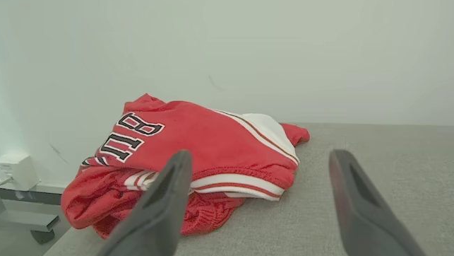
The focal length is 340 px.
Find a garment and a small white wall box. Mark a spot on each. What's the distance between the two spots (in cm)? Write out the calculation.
Garment: pixel (239, 144), depth ≈ 33.3 cm
Small white wall box: pixel (13, 163), depth ≈ 87.0 cm
Gap in the image plane ≈ 62.5 cm
Depth gap = 87.0 − 33.3 = 53.7 cm
Distance = √(gap in the image plane² + depth gap²) = √(62.5² + 53.7²) = 82.4 cm
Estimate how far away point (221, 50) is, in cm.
66.5
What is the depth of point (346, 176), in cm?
9.6
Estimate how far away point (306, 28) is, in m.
0.616
